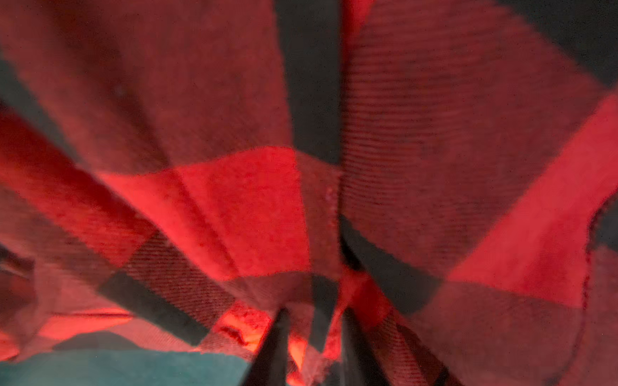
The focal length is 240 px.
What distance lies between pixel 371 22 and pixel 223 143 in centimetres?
4.0

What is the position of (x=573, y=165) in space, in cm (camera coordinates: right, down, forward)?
(5.6, -0.5, 5.0)

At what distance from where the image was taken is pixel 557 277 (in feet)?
0.209

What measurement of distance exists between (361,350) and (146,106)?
0.081m

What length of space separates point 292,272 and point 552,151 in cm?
7.1

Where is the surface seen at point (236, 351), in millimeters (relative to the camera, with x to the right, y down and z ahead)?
(-34, 68, 111)

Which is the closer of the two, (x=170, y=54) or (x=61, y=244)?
(x=170, y=54)

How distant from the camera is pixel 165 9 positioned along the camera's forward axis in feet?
0.143

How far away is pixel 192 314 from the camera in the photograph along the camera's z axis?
0.098 m

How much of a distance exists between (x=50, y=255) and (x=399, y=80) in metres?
0.106

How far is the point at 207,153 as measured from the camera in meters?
0.060

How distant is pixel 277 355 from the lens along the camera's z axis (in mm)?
72

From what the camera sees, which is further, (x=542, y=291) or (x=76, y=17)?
(x=542, y=291)

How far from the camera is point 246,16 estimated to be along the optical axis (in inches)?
1.72

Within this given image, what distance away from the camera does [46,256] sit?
2.81 inches

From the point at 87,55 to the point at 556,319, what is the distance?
13.0cm

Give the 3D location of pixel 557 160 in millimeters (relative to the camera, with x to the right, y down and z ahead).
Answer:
(52, -6, 49)

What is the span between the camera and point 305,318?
89mm

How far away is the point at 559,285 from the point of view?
6.4cm
